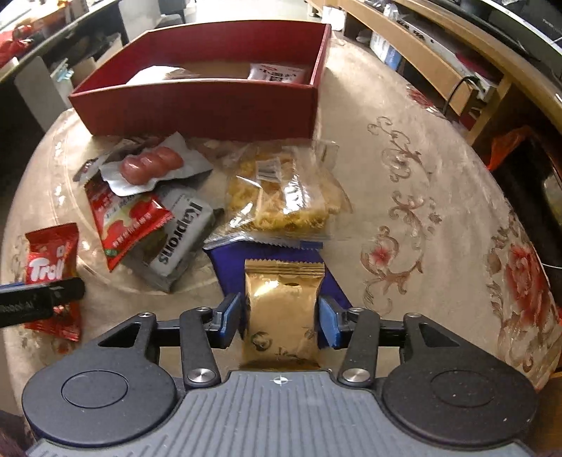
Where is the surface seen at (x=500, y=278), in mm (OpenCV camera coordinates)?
(195, 36, 171)

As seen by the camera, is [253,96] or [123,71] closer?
[253,96]

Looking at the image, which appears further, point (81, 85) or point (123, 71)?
point (123, 71)

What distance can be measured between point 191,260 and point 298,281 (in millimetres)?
88

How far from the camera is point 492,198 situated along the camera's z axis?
0.673 feet

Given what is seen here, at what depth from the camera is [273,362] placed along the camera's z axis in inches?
4.58

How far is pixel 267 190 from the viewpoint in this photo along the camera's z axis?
163 mm

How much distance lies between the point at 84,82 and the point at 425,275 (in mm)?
398

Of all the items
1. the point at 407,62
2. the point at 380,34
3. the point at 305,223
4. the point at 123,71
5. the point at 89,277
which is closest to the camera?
the point at 305,223

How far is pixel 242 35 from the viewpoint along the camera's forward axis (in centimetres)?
26.6

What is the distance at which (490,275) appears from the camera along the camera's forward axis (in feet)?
0.57

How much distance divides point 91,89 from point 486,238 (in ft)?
1.48

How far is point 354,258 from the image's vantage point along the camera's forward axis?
0.18m

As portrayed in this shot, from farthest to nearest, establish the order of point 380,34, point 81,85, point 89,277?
point 380,34
point 81,85
point 89,277

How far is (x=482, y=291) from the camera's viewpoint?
0.548 ft

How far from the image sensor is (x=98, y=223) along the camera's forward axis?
0.17m

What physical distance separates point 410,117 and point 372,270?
19.4 cm

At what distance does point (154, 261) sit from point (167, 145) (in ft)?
0.39

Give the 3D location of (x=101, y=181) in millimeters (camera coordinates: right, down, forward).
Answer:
(-163, -51, 195)

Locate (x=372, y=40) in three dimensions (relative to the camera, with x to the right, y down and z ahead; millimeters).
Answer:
(291, -627, 624)

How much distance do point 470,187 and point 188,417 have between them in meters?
0.28

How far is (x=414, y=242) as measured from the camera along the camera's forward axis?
18.6cm
